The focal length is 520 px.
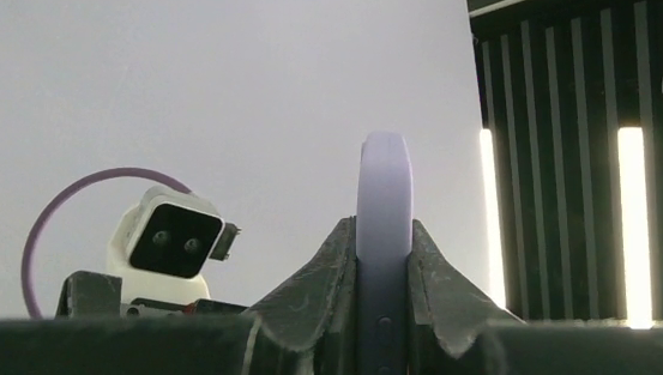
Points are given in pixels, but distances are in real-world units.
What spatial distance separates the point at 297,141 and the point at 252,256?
0.198 metres

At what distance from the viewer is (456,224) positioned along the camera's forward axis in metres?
0.975

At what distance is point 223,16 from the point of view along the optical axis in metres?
0.801

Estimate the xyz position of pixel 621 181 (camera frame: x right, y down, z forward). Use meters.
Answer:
(1.186, -0.023, 1.984)

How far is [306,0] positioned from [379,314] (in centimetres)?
80.9

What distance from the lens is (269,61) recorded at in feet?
2.725

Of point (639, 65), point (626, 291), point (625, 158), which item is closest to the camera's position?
point (639, 65)

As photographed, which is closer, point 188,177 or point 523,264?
point 188,177

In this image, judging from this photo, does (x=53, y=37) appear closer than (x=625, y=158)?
Yes

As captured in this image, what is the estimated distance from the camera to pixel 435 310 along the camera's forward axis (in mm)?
79

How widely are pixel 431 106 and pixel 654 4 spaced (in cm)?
139.3

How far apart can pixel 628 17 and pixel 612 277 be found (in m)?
1.133

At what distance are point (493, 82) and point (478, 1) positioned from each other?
18.55 inches

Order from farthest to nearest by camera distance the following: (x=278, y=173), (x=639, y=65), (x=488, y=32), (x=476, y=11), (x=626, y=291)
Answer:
(x=488, y=32) → (x=476, y=11) → (x=626, y=291) → (x=639, y=65) → (x=278, y=173)

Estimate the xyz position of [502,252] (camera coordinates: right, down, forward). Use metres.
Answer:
(0.968, 0.365, 2.834)

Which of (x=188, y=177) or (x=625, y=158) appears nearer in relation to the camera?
(x=188, y=177)

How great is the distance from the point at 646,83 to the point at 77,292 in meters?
2.052

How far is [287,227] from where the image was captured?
86.3 cm

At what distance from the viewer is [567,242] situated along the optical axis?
2.346 metres

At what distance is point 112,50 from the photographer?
75.5cm

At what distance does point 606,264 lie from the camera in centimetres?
221.5

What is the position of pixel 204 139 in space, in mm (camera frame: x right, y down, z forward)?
(-190, -74, 808)

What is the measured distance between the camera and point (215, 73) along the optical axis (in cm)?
80.5
